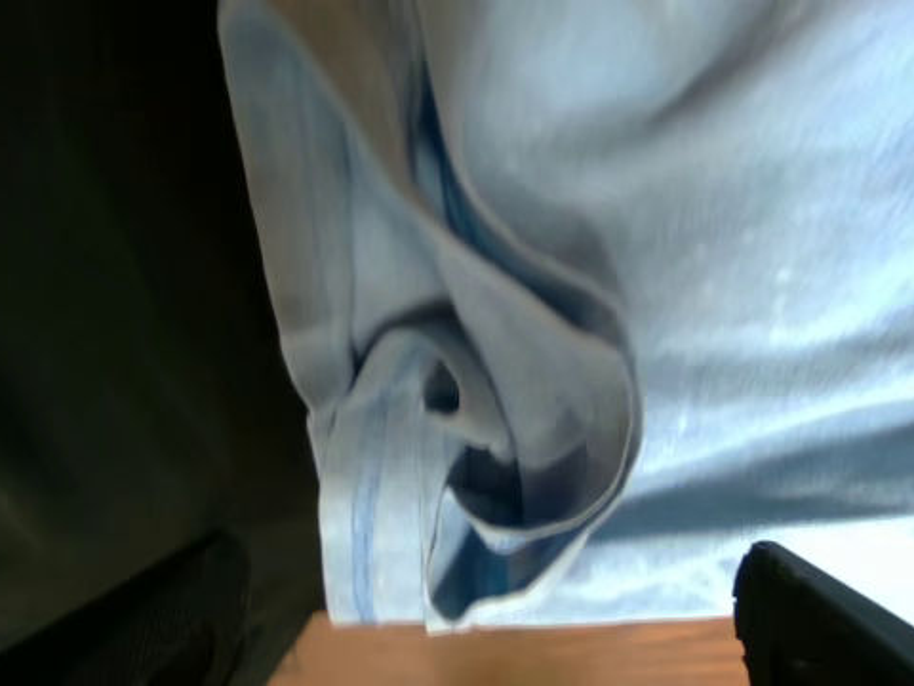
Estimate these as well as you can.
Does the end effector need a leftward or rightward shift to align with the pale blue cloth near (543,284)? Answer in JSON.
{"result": "right"}
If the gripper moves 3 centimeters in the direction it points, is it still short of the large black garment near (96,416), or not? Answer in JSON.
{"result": true}
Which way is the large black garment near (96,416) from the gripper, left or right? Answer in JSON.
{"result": "left"}
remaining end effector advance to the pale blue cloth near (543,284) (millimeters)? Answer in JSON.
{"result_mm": 48}
